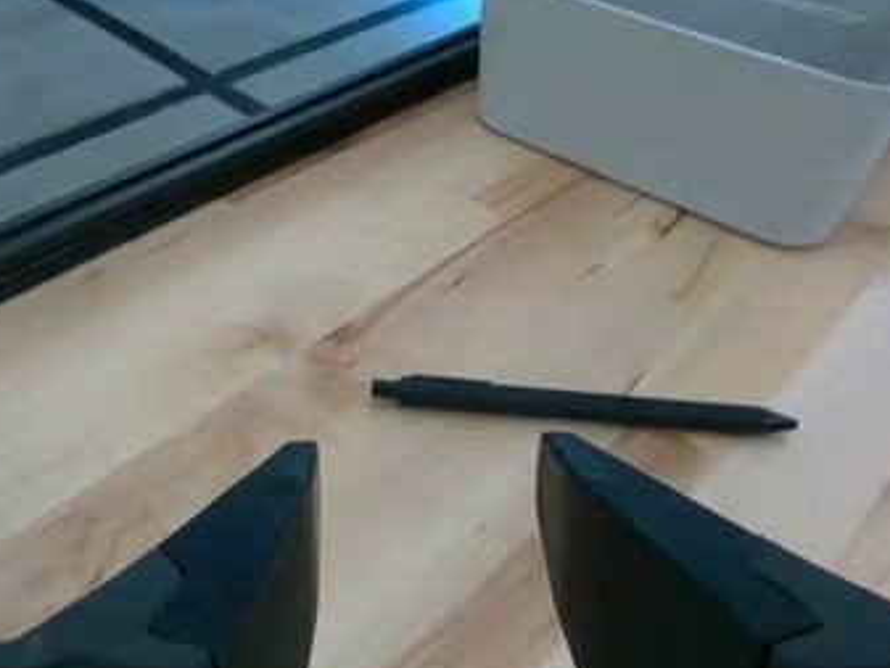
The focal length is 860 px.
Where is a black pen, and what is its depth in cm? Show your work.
Pixel: (452, 394)
Endpoints: (373, 386), (796, 426)
Size in the image = √((796 - 373)² + (426 - 386)²) = 425 px
Actual size ≈ 14.4 cm
Depth = focal length · actual size / size in the image = 860 · 14.4 / 425 = 29.1 cm
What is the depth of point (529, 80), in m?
0.399
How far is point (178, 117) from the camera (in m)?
2.003
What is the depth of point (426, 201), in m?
0.383
